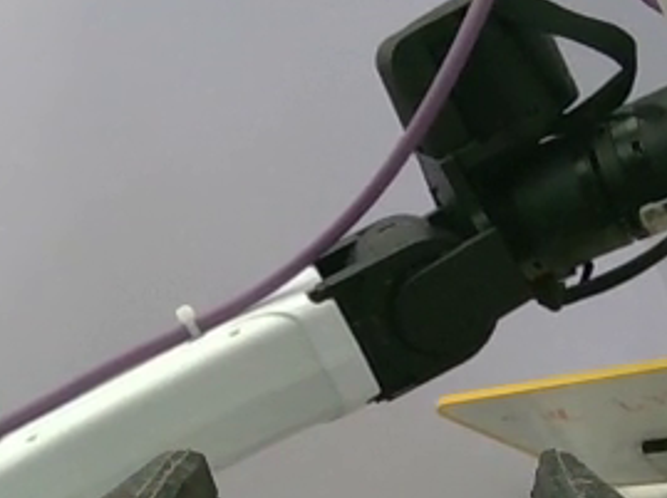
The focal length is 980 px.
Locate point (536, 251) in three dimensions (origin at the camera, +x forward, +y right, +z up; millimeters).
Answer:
(415, 88, -1)

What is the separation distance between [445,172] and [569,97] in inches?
2.42

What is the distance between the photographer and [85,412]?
403 mm

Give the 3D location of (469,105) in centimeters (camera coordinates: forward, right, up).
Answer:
(40.2, 5.6, 5.8)

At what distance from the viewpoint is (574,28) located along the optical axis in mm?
400

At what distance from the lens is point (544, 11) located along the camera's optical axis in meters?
0.40

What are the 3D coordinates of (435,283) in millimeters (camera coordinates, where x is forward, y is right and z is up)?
(398, 42, -15)

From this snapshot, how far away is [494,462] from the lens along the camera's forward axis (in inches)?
36.66

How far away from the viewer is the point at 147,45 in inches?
31.67

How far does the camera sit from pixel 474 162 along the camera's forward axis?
0.41 metres

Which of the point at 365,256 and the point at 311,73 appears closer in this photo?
the point at 365,256

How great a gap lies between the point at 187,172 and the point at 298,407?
43.6 cm

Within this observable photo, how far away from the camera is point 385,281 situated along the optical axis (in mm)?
401

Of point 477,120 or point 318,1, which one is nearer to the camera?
point 477,120

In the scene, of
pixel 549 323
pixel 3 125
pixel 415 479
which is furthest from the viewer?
pixel 549 323

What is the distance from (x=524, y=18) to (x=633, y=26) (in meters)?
0.53

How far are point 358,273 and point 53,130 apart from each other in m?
0.44

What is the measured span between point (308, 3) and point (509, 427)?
15.84 inches

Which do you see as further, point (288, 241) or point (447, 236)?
point (288, 241)

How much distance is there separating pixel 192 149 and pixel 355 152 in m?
0.15

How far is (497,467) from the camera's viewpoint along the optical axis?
0.93 metres

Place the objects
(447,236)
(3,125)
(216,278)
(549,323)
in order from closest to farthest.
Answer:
(447,236)
(3,125)
(216,278)
(549,323)

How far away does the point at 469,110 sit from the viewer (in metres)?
0.40
